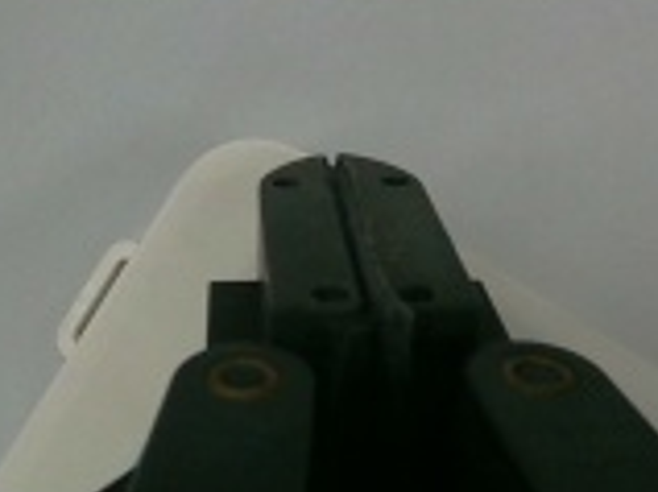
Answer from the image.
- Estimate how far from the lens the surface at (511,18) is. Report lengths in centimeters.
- 14.4 centimeters, roughly.
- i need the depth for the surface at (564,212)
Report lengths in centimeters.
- About 14.2 centimeters from the camera.
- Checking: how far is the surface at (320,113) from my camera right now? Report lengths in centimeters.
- The surface at (320,113) sits about 14.5 centimeters away.
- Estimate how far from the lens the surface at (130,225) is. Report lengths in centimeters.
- 14.6 centimeters or so.
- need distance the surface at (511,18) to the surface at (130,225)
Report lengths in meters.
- Estimated: 0.070 meters.
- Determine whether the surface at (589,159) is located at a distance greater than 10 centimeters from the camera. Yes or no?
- yes
